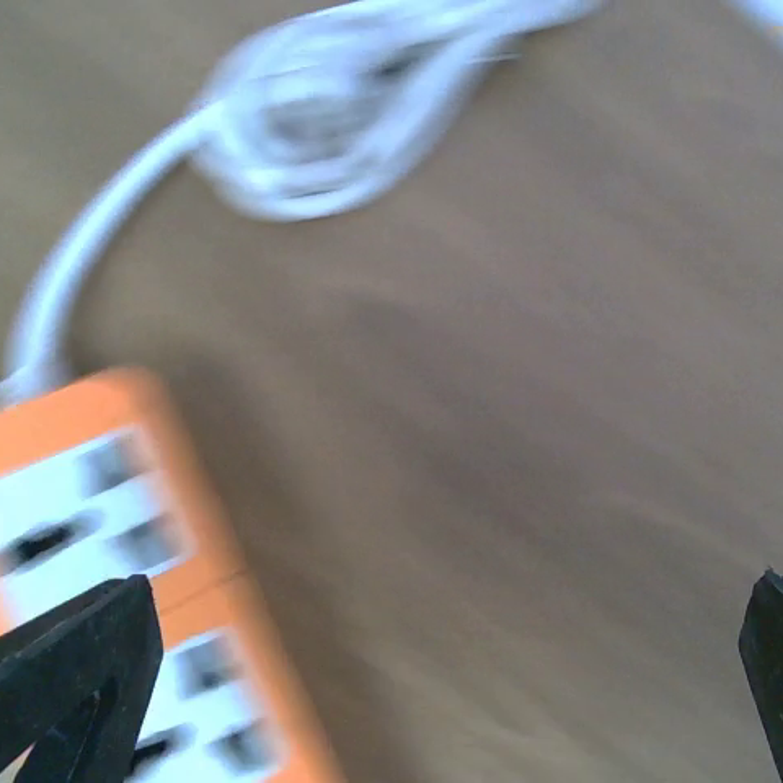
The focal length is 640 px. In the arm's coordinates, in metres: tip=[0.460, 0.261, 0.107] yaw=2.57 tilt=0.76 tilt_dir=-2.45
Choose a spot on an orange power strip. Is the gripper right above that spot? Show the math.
Orange power strip: at (61, 493)
Going straight down, the gripper lands at: (362, 591)
Offset right in the picture ≈ -0.071 m
Offset up in the picture ≈ 0.022 m
Picture right, in the arm's axes = (cos(yaw), sin(yaw)) = (cos(2.57), sin(2.57)) = (-0.841, 0.541)
Picture up, in the arm's axes = (-sin(yaw), cos(yaw)) = (-0.541, -0.841)
Move = offset right × picture right + offset up × picture up = -0.071 × (-0.841, 0.541) + 0.022 × (-0.541, -0.841) = (0.048, -0.057) m
Target = tip + move = (0.460, 0.261) + (0.048, -0.057) = (0.508, 0.204) m
Distance to move = √(0.048² + (-0.057)²) = 0.075 m
Lined up (within 0.02 m)? 0.075 ≥ 0.02, so no
